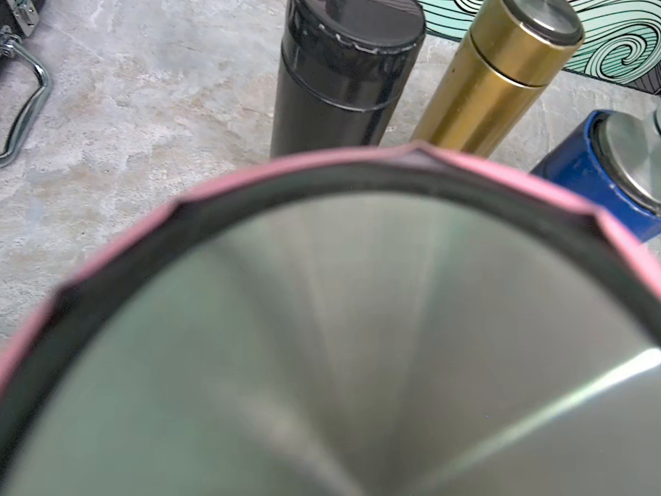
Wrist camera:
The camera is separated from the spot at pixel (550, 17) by 8in.
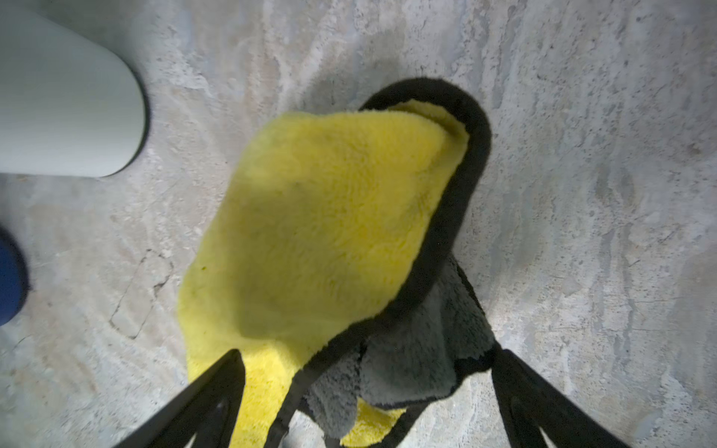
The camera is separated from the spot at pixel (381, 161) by 3in.
